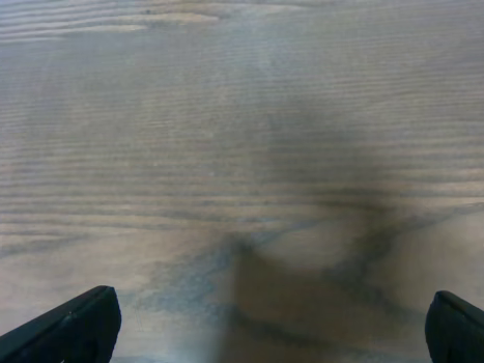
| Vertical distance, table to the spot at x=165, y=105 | 0.0 centimeters |
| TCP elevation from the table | 8.8 centimeters |
